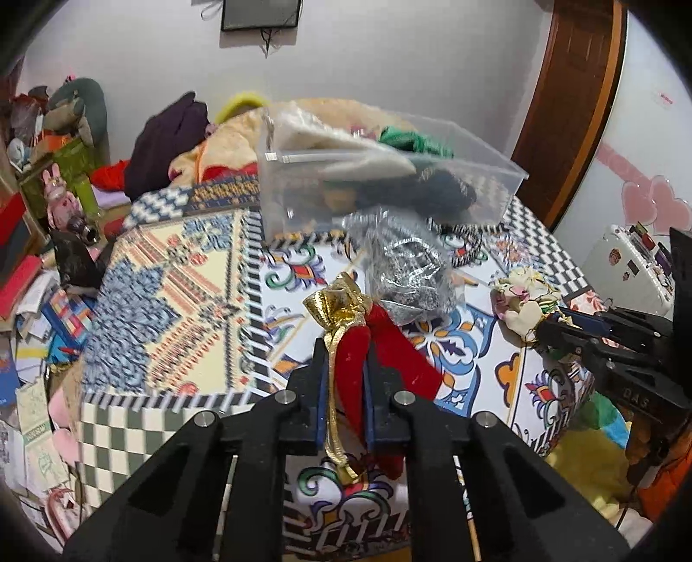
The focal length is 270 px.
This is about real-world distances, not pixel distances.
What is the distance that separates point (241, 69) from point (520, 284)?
1.58m

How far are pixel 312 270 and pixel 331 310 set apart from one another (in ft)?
0.26

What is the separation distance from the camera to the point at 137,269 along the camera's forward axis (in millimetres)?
176

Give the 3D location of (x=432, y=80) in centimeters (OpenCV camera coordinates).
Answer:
(57.6, -132.3, 133.8)

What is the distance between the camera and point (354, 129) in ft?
2.36

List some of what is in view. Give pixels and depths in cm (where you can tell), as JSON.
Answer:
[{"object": "silver mesh bag", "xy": [402, 263]}, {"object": "patterned bed cover", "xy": [173, 276], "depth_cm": 17.6}, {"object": "white case", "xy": [626, 268]}, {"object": "wooden door", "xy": [575, 99]}, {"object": "red velvet pouch", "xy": [391, 350], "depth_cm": 13.3}, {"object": "clear plastic bin", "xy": [389, 181]}]

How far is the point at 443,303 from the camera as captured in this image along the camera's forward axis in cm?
16.1

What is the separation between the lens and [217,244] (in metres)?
0.20

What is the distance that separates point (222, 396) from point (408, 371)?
10.2 cm

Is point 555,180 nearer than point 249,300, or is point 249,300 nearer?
point 249,300

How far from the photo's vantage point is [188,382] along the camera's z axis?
127 mm

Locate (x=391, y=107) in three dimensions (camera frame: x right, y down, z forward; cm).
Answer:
(29.5, -111.5, 145.6)

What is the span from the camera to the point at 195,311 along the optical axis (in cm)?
15.9

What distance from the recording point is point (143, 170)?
0.55m

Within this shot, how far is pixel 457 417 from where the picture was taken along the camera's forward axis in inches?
2.75

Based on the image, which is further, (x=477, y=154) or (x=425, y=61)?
(x=425, y=61)

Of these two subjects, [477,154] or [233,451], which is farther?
[477,154]

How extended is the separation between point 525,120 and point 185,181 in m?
2.50
